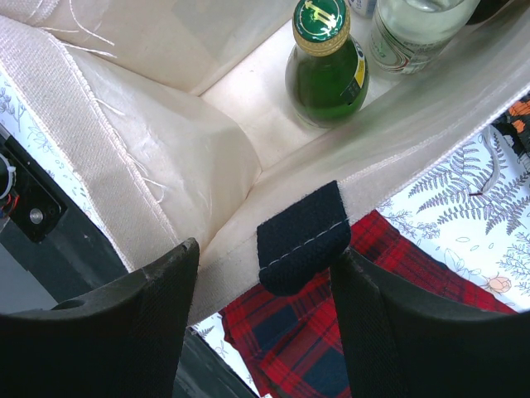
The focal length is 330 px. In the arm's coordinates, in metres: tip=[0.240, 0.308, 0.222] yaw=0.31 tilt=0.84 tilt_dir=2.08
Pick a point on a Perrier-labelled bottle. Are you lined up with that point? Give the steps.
Perrier-labelled bottle: at (326, 74)
Where the gripper would land, going straight down: (262, 244)
Error right in the picture: about 0.025 m
Error up in the picture: about 0.096 m
Picture right, in the arm's axes = (cos(yaw), sin(yaw)) = (cos(0.31), sin(0.31)) = (0.952, 0.305)
Picture up, in the arm's axes = (-sin(yaw), cos(yaw)) = (-0.305, 0.952)
Move = error right * picture right + error up * picture up = 0.025 * (0.952, 0.305) + 0.096 * (-0.305, 0.952) = (-0.005, 0.099) m
New position = tip + move = (0.240, 0.308) + (-0.005, 0.099) = (0.235, 0.407) m
Distance to move = sqrt((-0.005)^2 + 0.099^2) = 0.099 m
Lined up (within 0.02 m)? 0.099 >= 0.02, so no
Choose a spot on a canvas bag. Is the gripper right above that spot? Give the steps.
Canvas bag: at (39, 70)
Where the gripper would land, going straight down: (262, 244)
Error right in the picture: about -0.071 m
Error up in the picture: about 0.068 m
Picture right, in the arm's axes = (cos(yaw), sin(yaw)) = (cos(0.31), sin(0.31)) = (0.952, 0.305)
Picture up, in the arm's axes = (-sin(yaw), cos(yaw)) = (-0.305, 0.952)
Move = error right * picture right + error up * picture up = -0.071 * (0.952, 0.305) + 0.068 * (-0.305, 0.952) = (-0.088, 0.043) m
New position = tip + move = (0.240, 0.308) + (-0.088, 0.043) = (0.152, 0.351) m
Distance to move = sqrt((-0.088)^2 + 0.043^2) = 0.098 m
Lined up (within 0.02 m)? 0.098 >= 0.02, so no
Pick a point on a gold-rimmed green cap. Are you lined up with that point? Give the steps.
Gold-rimmed green cap: at (320, 21)
Where the gripper would land, going straight down: (262, 244)
Error right in the picture: about 0.025 m
Error up in the picture: about 0.104 m
Picture right, in the arm's axes = (cos(yaw), sin(yaw)) = (cos(0.31), sin(0.31)) = (0.952, 0.305)
Picture up, in the arm's axes = (-sin(yaw), cos(yaw)) = (-0.305, 0.952)
Move = error right * picture right + error up * picture up = 0.025 * (0.952, 0.305) + 0.104 * (-0.305, 0.952) = (-0.008, 0.107) m
New position = tip + move = (0.240, 0.308) + (-0.008, 0.107) = (0.232, 0.415) m
Distance to move = sqrt((-0.008)^2 + 0.107^2) = 0.107 m
Lined up (within 0.02 m)? 0.107 >= 0.02, so no
